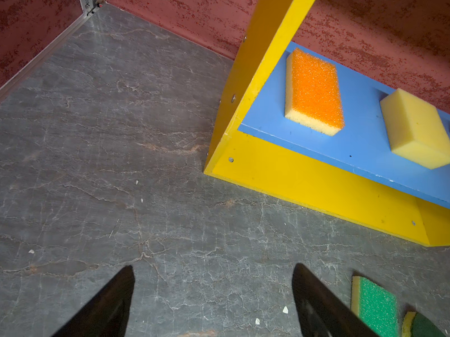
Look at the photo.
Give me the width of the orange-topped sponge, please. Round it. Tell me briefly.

To fit around the orange-topped sponge, the fingers should spread 0.07m.

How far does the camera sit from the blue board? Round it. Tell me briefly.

The camera is separated from the blue board by 0.25m.

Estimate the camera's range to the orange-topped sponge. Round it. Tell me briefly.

The orange-topped sponge is at a depth of 0.23m.

